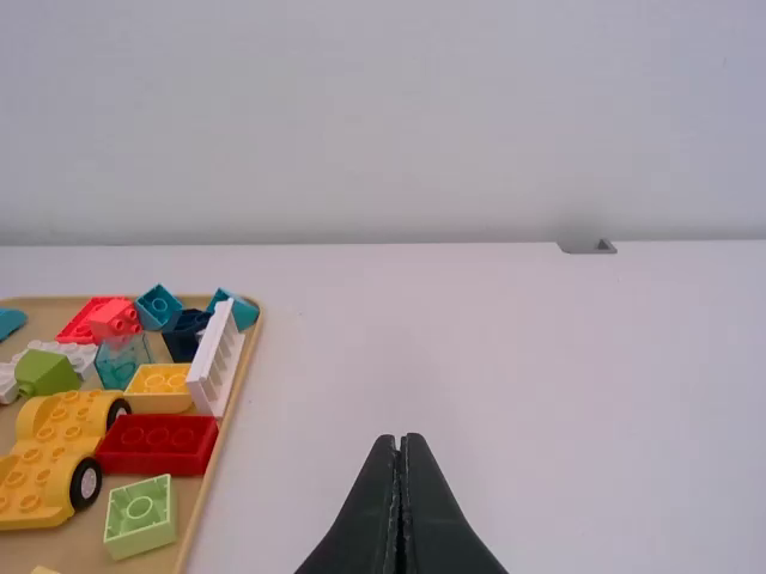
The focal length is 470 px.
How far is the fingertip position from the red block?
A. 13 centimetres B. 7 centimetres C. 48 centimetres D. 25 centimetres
D.
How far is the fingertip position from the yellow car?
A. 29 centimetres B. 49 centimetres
A.
